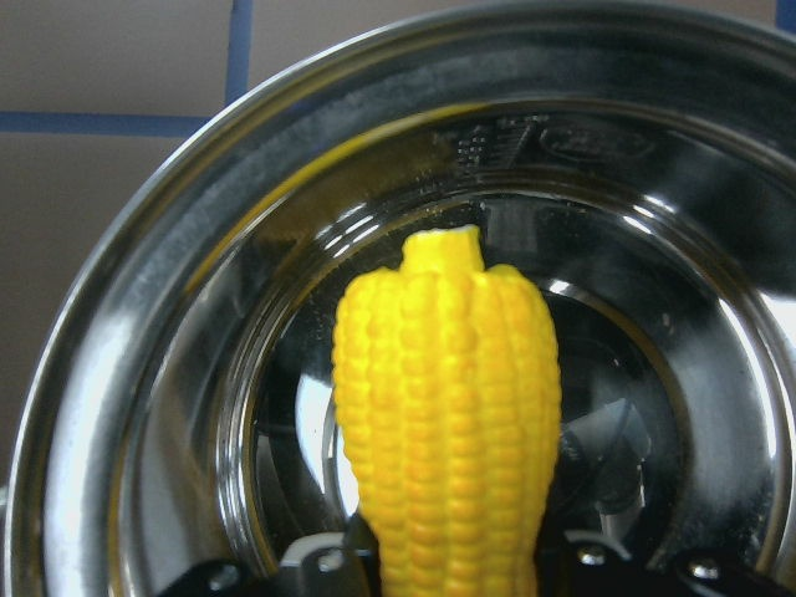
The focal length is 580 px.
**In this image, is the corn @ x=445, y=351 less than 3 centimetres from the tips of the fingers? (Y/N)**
N

